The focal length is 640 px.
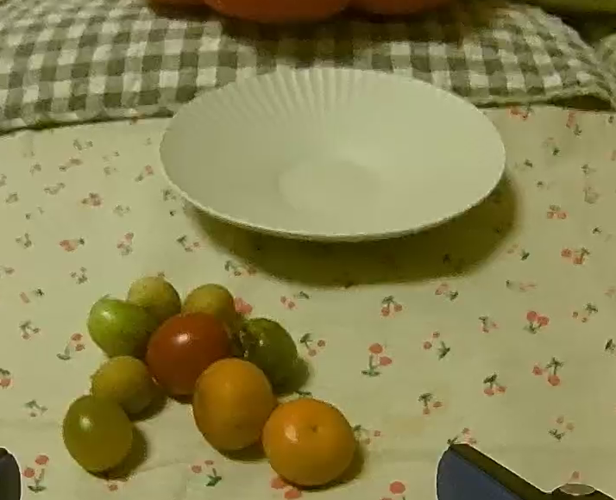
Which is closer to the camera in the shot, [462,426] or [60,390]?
[462,426]

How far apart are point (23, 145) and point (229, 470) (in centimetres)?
36.7

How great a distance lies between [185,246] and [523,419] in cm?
20.9

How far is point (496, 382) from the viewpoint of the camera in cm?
28.2

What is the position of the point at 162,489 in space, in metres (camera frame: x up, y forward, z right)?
(-0.096, 0.241, -0.057)

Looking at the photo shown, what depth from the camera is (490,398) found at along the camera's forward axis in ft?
0.90

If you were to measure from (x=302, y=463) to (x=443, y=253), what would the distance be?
173 millimetres

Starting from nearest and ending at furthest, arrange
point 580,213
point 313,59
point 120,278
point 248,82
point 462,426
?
point 462,426 < point 120,278 < point 580,213 < point 248,82 < point 313,59

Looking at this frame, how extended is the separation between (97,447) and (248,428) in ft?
0.20

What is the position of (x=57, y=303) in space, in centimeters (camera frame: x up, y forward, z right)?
(-2.9, 34.0, -14.0)

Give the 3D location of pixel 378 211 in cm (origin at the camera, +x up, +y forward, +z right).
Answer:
(2.3, 38.7, 4.3)

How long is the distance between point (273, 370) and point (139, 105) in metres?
0.30

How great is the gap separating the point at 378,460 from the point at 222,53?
370mm

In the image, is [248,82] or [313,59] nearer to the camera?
[248,82]

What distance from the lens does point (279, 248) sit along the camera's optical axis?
371 millimetres

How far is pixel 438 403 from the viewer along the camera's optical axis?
0.27m

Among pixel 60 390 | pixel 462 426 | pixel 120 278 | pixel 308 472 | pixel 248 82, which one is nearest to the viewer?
pixel 308 472

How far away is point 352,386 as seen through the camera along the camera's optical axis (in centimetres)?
28.7

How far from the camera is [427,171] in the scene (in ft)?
1.34

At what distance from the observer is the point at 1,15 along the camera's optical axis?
596mm

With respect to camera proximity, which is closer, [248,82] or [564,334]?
[564,334]

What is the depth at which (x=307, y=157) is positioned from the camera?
17.43 inches

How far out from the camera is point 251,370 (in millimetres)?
255
